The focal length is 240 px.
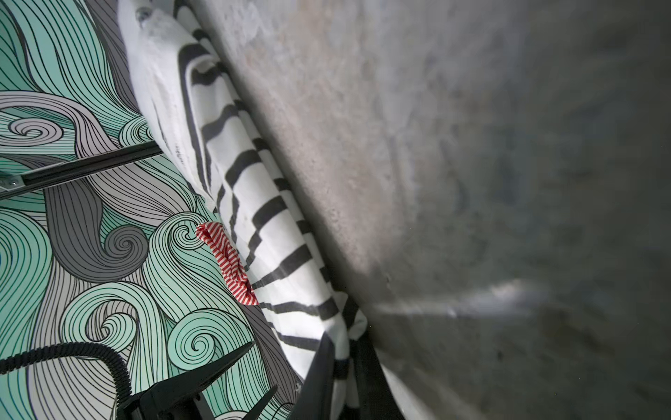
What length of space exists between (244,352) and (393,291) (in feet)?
0.809

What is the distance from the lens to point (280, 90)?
0.226 feet

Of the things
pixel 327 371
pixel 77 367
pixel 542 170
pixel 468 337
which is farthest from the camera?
pixel 77 367

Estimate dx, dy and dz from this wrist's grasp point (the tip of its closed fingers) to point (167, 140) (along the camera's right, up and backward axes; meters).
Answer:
(-0.086, 0.081, -0.022)

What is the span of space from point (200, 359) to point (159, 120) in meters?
0.769

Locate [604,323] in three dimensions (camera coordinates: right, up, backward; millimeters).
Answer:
(31, -13, -28)

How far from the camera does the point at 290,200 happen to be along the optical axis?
88 mm

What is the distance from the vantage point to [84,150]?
61.6 cm

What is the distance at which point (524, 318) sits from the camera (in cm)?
3.6

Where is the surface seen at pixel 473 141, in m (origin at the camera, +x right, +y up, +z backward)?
(0.017, 0.008, -0.032)

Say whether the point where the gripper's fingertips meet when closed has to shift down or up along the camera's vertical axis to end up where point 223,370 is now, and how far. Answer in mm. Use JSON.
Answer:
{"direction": "down", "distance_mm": 98}

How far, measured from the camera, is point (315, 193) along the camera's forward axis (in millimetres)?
78

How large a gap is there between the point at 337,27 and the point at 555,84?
3.5cm

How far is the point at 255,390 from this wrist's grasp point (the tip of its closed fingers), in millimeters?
789

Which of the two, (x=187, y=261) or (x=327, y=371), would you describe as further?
(x=187, y=261)

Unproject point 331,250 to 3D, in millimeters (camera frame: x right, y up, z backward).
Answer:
(-4, -15, -86)

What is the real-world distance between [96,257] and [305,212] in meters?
0.835

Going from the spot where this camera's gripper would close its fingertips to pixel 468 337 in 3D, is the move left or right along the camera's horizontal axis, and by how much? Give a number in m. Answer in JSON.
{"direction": "right", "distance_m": 0.026}

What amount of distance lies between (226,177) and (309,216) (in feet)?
0.109

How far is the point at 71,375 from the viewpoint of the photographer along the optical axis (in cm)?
55.2

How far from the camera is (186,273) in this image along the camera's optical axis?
0.689m

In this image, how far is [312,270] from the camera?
7.9cm

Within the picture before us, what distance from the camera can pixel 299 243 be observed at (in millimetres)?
81

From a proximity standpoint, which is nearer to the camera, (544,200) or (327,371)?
(544,200)

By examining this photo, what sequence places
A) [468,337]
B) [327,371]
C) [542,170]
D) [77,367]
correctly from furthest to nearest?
1. [77,367]
2. [327,371]
3. [468,337]
4. [542,170]

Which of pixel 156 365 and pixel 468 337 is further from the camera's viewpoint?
pixel 156 365

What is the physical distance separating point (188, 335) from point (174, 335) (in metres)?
0.031
